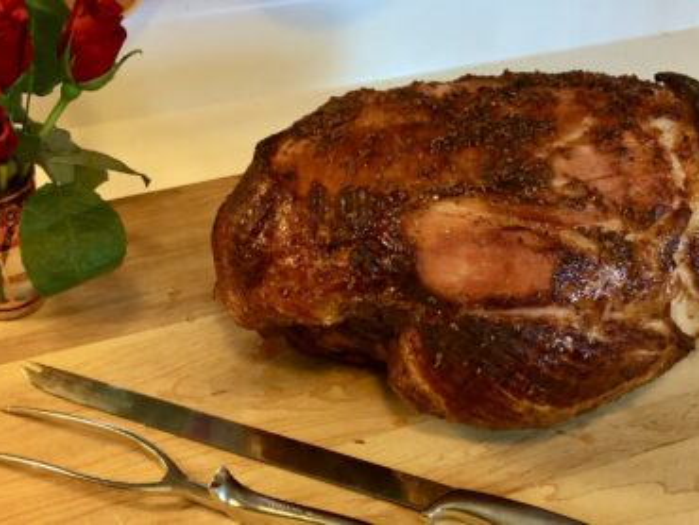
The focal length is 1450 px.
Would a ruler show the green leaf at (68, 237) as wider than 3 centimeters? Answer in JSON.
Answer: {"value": true}
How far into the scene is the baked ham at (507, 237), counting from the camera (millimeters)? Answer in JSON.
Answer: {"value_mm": 725}
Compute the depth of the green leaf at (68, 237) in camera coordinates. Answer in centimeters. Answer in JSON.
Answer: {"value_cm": 78.5}
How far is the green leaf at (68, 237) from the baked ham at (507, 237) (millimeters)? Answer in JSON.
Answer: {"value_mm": 240}
